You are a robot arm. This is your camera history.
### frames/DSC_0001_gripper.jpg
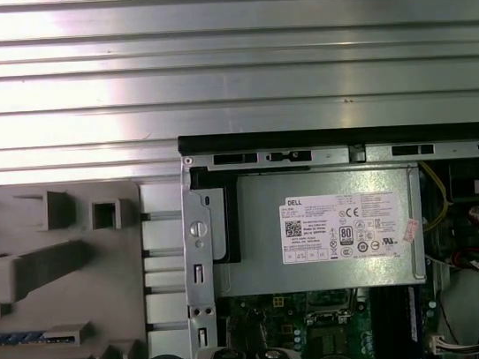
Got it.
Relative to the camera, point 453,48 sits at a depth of 413 millimetres.
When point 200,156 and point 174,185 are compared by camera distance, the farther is point 174,185.
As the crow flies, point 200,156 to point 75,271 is 237 millimetres.
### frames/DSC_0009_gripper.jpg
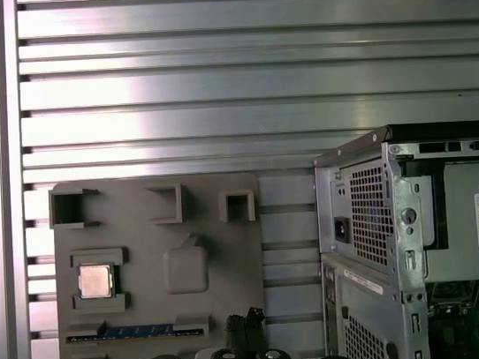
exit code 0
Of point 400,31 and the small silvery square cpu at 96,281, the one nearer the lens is the small silvery square cpu at 96,281.
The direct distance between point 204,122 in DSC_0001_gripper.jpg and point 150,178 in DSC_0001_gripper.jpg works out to 86 millimetres.
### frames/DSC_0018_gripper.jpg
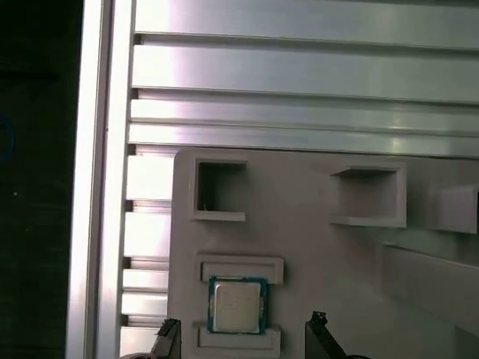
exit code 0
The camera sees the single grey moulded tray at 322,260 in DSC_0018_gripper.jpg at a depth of 240 millimetres.
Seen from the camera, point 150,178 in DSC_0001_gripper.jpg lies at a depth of 380 millimetres.
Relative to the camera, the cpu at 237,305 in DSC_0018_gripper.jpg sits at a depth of 221 millimetres.
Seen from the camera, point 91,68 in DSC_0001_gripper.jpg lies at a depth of 385 millimetres.
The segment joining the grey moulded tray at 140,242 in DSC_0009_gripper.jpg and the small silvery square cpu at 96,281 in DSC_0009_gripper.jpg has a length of 59 millimetres.
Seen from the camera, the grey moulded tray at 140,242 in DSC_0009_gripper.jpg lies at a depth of 366 millimetres.
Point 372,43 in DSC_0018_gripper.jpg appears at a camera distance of 261 millimetres.
